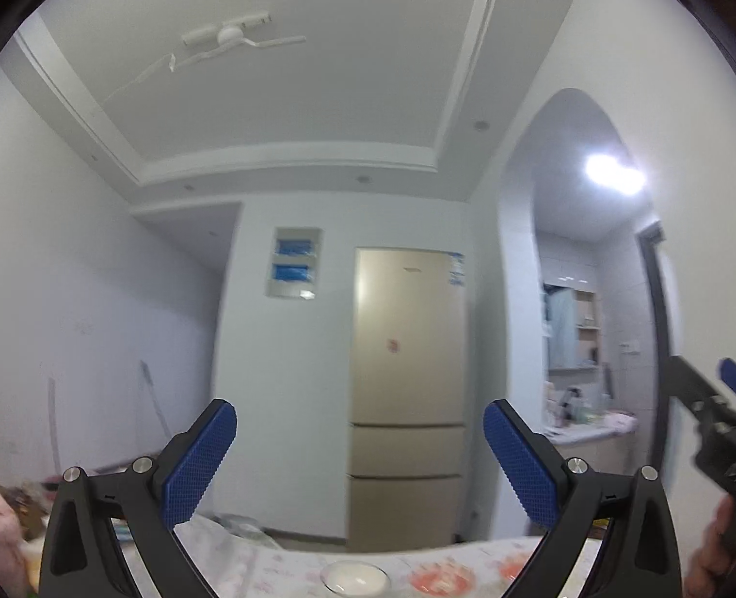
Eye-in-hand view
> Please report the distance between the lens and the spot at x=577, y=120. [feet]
About 3.1 ft from the camera.
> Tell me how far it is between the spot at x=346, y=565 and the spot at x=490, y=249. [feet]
I get 5.6 ft.
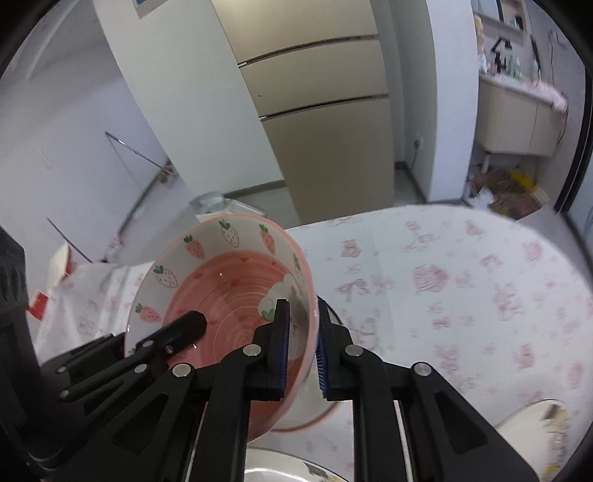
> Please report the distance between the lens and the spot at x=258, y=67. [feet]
About 2.0 ft from the camera.
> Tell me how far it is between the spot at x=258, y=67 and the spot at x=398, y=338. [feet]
I get 2.9 ft.
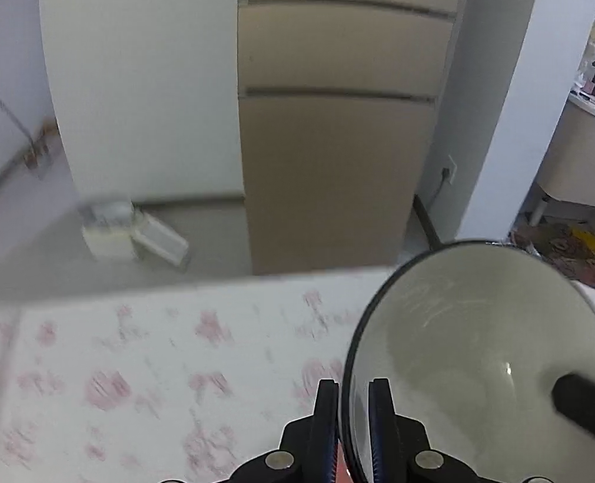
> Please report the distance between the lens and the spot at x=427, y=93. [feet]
About 2.8 ft from the camera.
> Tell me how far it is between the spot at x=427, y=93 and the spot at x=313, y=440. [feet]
I get 3.1 ft.
